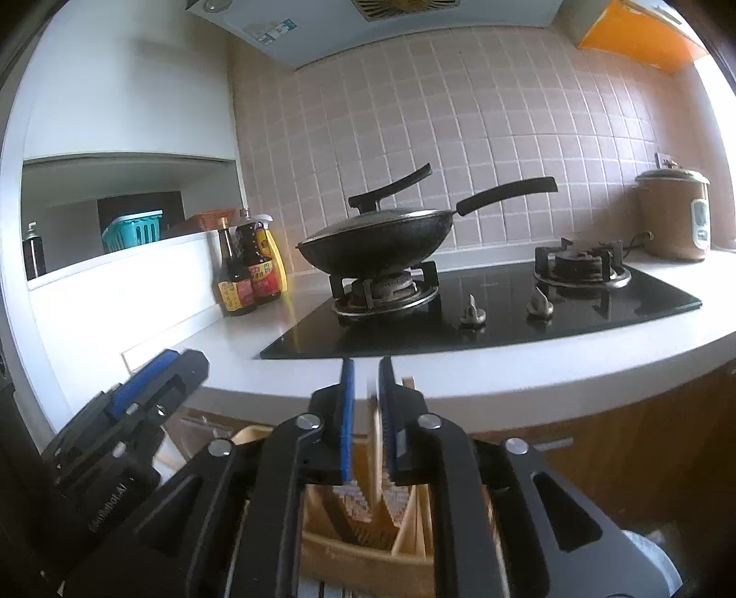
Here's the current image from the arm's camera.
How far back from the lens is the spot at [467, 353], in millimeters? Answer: 306 mm.
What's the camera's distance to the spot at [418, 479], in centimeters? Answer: 6.4 cm.
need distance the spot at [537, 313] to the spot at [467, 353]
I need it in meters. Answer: 0.125 m.
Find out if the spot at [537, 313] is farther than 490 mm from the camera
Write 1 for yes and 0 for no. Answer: 0
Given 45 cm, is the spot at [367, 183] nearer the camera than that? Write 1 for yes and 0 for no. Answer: 0
